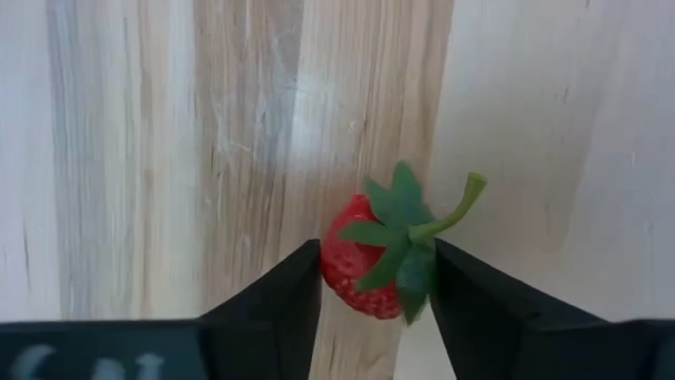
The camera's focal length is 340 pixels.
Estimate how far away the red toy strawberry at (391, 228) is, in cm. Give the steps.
Physical size: about 2.7 cm
Edge pixels: (347, 207), (434, 250)
Size in the image = sqrt((434 - 347)^2 + (250 - 207)^2) = 97 px
Distance = focal length * physical size / size in the image = 340 * 2.7 / 97 = 9.5 cm
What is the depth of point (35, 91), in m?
0.12
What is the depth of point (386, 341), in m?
0.12
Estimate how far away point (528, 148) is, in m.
0.10
